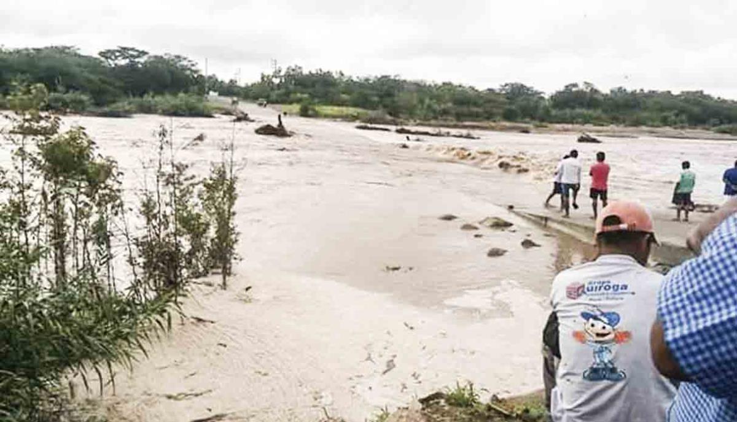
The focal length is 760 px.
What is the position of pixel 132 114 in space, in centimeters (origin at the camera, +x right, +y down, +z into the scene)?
(-2155, -883, 6912)

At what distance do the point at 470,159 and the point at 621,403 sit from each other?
33.6 m

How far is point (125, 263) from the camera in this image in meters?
11.0

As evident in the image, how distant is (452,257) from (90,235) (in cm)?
669

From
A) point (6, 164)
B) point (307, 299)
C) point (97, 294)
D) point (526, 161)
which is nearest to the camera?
point (97, 294)

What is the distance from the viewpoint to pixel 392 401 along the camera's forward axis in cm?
661

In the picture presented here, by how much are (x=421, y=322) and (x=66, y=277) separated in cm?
403

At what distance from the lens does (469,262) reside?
12.9 meters

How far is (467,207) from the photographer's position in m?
19.7

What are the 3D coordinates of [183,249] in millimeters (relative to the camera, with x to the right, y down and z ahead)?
(-2467, 513, 10125)

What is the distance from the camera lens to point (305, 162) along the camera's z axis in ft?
104

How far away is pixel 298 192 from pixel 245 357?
14358mm

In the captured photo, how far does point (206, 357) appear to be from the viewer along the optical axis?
744 centimetres

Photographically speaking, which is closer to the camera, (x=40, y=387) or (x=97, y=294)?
(x=40, y=387)

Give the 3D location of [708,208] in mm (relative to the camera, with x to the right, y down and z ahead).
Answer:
(8877, -72, 19781)

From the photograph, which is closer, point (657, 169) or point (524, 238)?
point (524, 238)

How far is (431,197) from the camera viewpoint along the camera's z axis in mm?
21438

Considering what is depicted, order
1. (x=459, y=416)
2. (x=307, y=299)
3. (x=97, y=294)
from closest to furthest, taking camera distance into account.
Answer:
(x=459, y=416), (x=97, y=294), (x=307, y=299)

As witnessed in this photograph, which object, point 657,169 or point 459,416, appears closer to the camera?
point 459,416

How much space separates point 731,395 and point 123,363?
19.3 feet

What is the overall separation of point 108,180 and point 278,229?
6939mm

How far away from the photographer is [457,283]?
37.2 ft

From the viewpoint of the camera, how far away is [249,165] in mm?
29188
